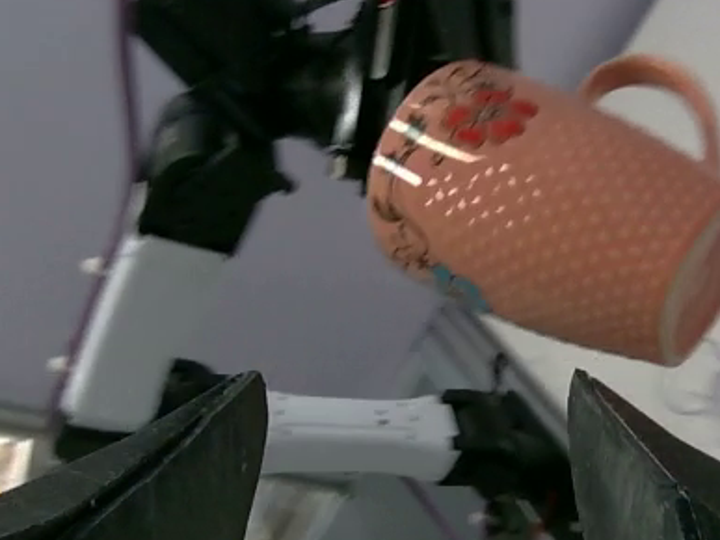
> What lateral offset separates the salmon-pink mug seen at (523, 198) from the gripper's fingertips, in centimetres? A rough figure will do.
right by 3 cm
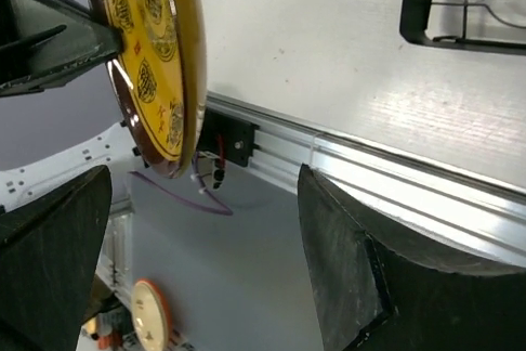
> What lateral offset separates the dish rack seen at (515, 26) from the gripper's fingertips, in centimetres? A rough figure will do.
right by 25 cm
